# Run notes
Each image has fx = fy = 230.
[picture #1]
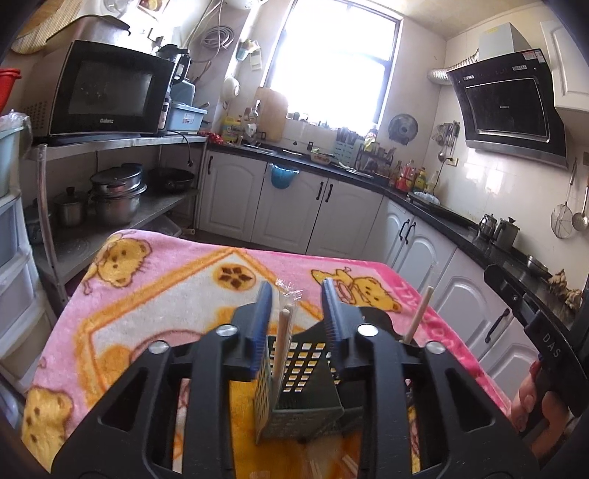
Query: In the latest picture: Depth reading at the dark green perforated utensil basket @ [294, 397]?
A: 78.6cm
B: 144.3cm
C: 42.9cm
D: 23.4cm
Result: D
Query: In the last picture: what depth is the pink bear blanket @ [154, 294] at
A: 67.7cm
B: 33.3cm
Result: B
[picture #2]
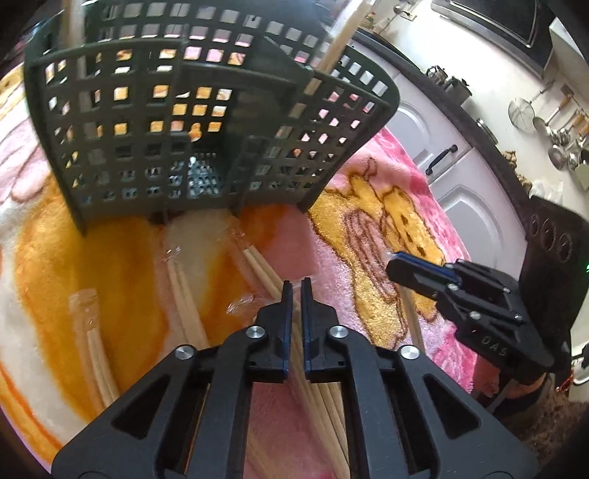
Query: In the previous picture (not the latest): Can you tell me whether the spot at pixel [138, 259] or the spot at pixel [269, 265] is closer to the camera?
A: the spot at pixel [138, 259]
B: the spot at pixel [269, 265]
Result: A
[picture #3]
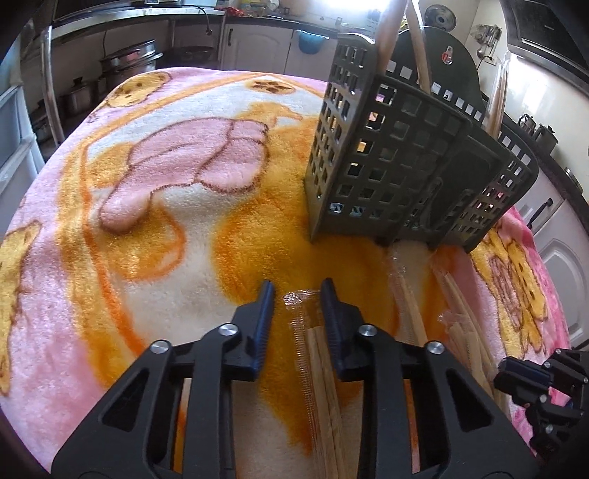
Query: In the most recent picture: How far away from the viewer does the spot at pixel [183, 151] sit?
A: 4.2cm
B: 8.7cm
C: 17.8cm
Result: C
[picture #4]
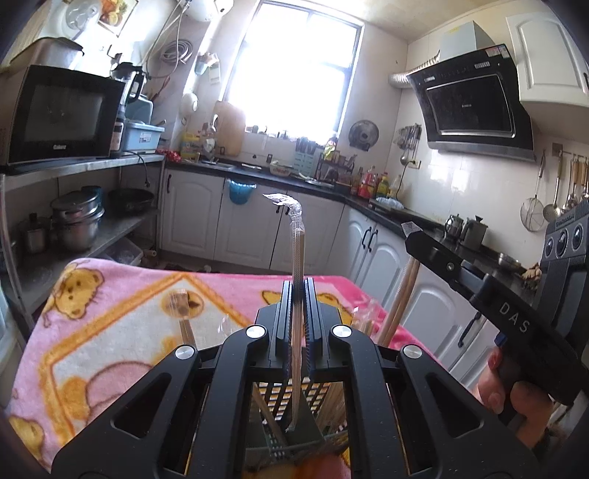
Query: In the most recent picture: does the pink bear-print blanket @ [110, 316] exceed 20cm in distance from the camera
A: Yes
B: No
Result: A
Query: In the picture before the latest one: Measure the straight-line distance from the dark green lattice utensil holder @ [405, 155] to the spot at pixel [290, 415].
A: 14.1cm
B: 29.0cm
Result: A
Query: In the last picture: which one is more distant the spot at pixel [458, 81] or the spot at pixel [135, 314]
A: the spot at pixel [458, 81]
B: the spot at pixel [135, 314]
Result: A
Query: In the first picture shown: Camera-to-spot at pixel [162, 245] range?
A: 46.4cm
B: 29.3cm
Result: A
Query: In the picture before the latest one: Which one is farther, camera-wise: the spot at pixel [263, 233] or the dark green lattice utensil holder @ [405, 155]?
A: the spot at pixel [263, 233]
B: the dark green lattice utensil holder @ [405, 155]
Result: A
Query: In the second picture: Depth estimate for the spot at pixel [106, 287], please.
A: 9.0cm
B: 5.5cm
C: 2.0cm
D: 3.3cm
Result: A
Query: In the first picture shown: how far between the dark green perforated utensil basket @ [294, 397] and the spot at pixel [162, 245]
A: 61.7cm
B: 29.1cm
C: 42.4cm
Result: C
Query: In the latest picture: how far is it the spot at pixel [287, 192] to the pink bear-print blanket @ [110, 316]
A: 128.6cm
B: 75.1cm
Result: A
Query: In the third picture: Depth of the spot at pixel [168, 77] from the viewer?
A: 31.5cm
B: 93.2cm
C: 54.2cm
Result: A
